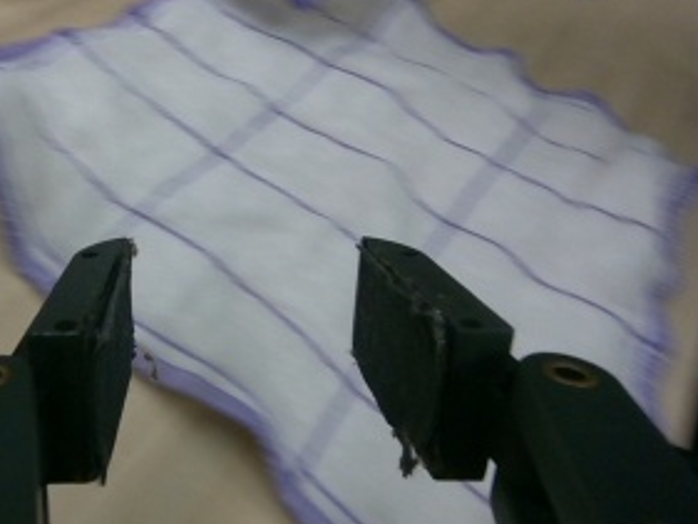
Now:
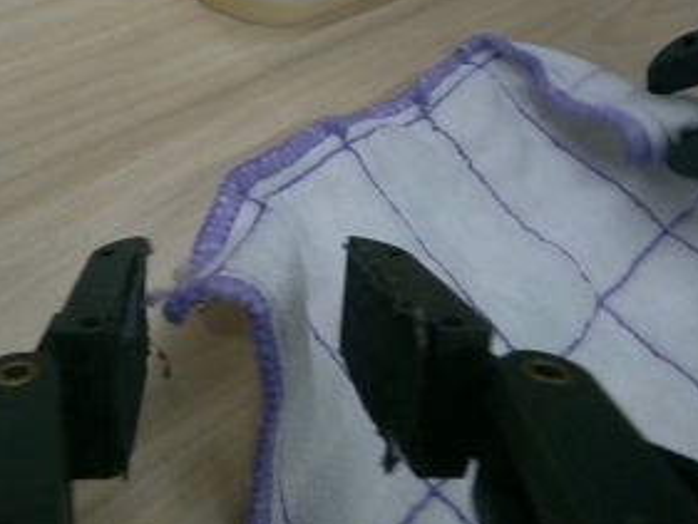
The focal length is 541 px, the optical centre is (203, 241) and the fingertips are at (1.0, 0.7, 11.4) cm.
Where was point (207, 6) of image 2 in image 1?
out of view
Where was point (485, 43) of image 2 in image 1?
out of view
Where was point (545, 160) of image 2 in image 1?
[236, 36]
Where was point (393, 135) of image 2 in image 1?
[119, 35]
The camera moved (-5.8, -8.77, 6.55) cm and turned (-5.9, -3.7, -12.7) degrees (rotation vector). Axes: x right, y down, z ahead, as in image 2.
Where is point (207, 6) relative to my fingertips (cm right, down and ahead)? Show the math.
Same point in image 1: out of view, so can't triangulate
Depth ≈ 18.6 cm
Right of the camera = (x - centre x) × depth / focal length = (207 - 203) × 18.6 / 541 = 0.1 cm
Down from the camera = (y - centre y) × depth / focal length = (6 - 241) × 18.6 / 541 = -8.1 cm
Offset = (right, down, depth) - fingertips = (0.1, -8.1, 18.6) - (1.0, 0.7, 11.4) = (-0.9, -8.8, 7.2) cm
Between the fingers? no
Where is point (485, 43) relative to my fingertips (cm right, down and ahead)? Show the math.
Same point in image 1: out of view, so can't triangulate
Depth ≈ 19.9 cm
Right of the camera ≈ 10.5 cm
Down from the camera ≈ -7.4 cm
Offset = (right, down, depth) - fingertips = (10.5, -7.4, 19.9) - (1.0, 0.7, 11.4) = (9.5, -8.1, 8.5) cm
Between the fingers? no
